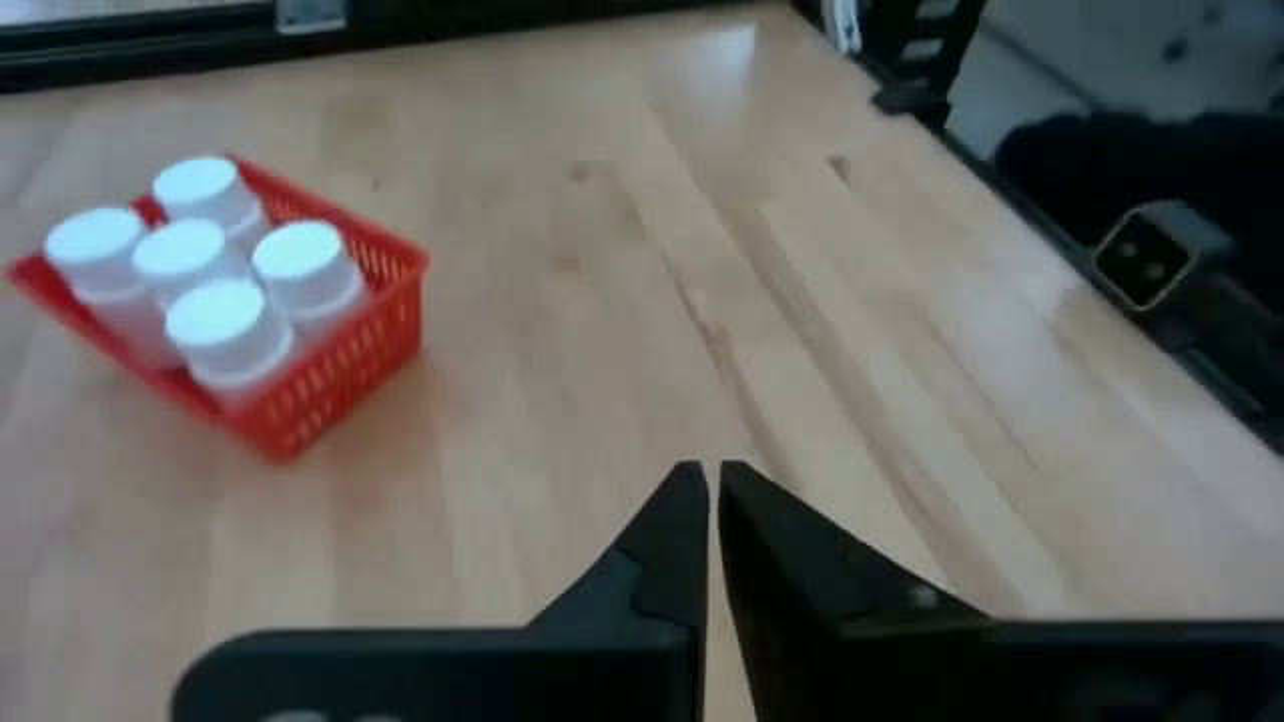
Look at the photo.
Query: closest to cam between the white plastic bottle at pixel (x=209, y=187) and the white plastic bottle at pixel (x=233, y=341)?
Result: The white plastic bottle at pixel (x=233, y=341) is nearer the lens.
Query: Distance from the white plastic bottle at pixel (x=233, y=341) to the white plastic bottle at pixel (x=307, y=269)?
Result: roughly 4.0 centimeters
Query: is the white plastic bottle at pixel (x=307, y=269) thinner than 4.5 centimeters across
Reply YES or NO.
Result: YES
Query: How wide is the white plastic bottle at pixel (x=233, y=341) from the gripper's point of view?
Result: About 3.8 centimeters, judging by the image.
